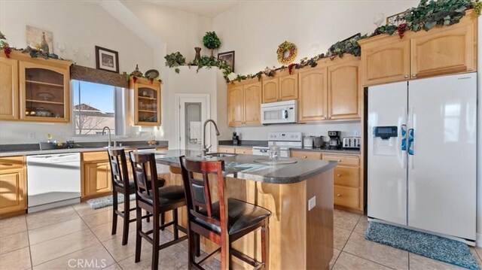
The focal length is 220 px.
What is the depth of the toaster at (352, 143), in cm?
354.9
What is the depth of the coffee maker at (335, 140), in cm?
374.8
